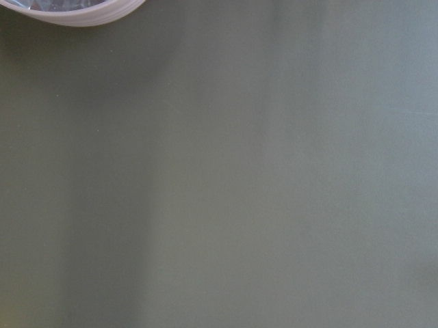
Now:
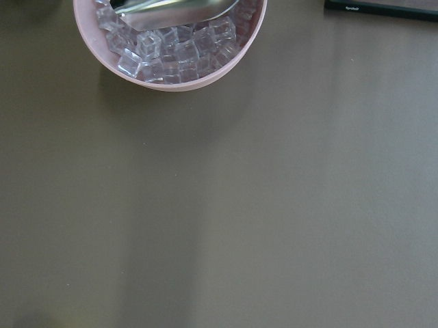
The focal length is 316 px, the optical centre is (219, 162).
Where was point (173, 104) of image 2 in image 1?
[88, 46]
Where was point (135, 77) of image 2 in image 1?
[29, 7]
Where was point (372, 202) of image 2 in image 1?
[318, 149]
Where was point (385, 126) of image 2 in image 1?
[331, 63]
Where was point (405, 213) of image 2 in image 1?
[353, 158]
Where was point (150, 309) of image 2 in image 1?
[79, 282]
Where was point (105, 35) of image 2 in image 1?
out of view
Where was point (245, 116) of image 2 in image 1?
[174, 58]
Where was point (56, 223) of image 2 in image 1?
out of view
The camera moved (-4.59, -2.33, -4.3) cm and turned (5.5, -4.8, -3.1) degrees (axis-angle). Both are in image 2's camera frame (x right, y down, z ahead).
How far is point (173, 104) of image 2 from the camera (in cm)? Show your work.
Match in image 1: (88, 46)
Lens distortion: small
Without the rotation = (88, 46) rotated by (-5.5, 4.8, 3.1) degrees = (127, 76)
Shift in x = 127 − 173 = -46 px
Pixels from centre = 127 − 219 = -92 px
Depth = (focal length × move right − pixels from centre × move ahead) / shift = (316 × (-4.59) − (-92) × (-4.3)) / (-46) = (-1450.44 − 395.6) / (-46) = -1846.04 / (-46) = 40.1 cm
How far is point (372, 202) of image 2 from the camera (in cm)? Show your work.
Match in image 1: (318, 149)
Lens distortion: small
Without the rotation = (318, 149) rotated by (-5.5, 4.8, 3.1) degrees = (348, 186)
Shift in x = 348 − 372 = -24 px
Pixels from centre = 348 − 219 = 129 px
Depth = (focal length × move right − pixels from centre × move ahead) / shift = (316 × (-4.59) − 129 × (-4.3)) / (-24) = (-1450.44 − (-554.7)) / (-24) = -895.74 / (-24) = 37.3 cm
